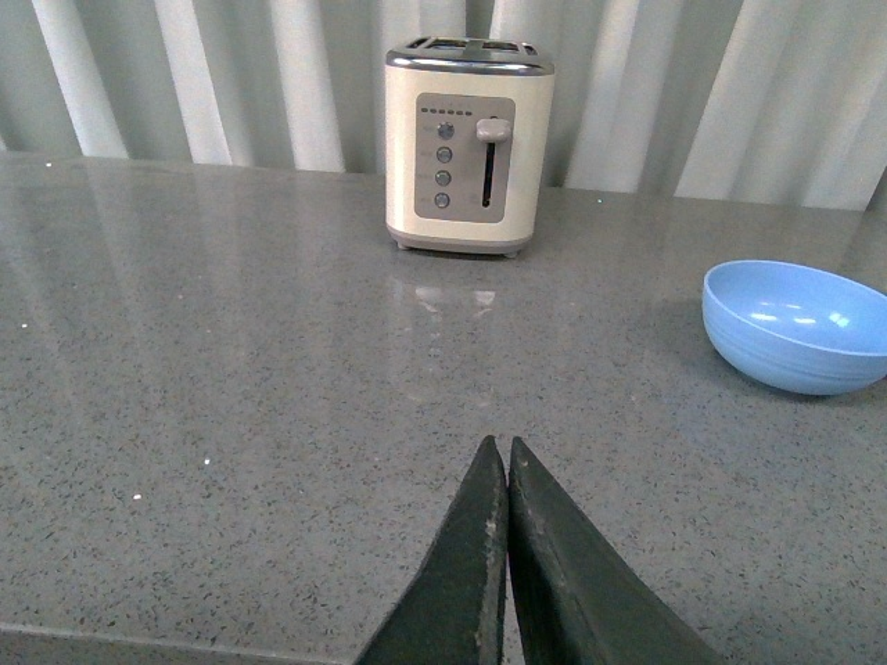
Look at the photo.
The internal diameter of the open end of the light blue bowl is 127 mm.
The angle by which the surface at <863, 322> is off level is 65 degrees.
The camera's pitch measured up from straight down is 59 degrees.
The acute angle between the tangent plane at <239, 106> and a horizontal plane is 89 degrees.
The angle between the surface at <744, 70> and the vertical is 5 degrees.
